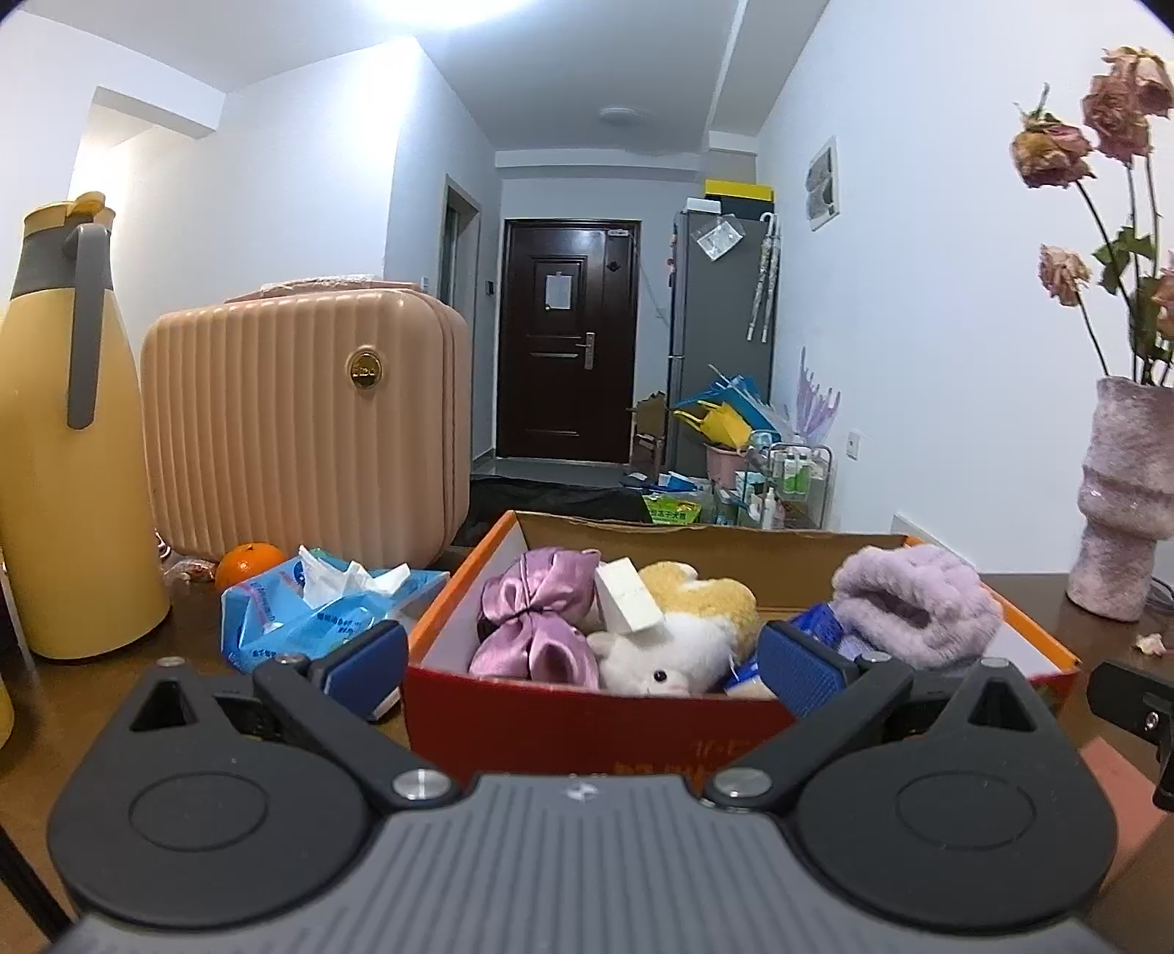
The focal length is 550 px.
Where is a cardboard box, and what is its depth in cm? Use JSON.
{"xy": [467, 723], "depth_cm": 20.3}
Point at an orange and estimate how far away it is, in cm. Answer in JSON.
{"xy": [242, 561], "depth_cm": 33.4}
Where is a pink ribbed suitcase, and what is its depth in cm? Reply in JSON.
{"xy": [307, 415], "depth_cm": 37.2}
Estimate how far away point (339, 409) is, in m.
0.370
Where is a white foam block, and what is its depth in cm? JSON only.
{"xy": [629, 607], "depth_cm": 27.8}
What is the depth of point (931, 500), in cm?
115.5
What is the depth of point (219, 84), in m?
2.091
